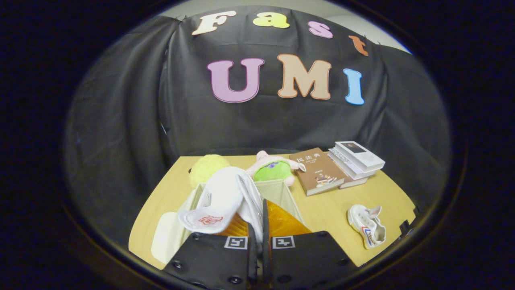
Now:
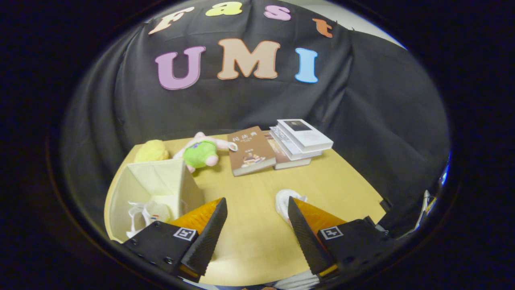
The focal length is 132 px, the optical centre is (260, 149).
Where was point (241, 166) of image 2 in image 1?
[316, 186]
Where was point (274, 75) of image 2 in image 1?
[328, 96]
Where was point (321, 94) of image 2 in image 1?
[366, 116]
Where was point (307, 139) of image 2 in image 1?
[367, 160]
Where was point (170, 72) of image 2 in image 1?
[226, 83]
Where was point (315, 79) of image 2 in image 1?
[362, 101]
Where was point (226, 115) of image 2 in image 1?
[282, 134]
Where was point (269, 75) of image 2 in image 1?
[324, 96]
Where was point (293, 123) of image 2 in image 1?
[349, 145]
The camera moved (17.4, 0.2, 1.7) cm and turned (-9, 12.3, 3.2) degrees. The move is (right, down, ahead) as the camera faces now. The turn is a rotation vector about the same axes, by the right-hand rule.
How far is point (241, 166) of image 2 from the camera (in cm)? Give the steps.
Same point in image 1: (316, 186)
Lens distortion: too large to triangulate
Depth by eye ≈ 44.9 cm
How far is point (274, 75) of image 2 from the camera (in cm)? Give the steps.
Same point in image 1: (328, 96)
Lens distortion: too large to triangulate
Depth by eye ≈ 68.6 cm
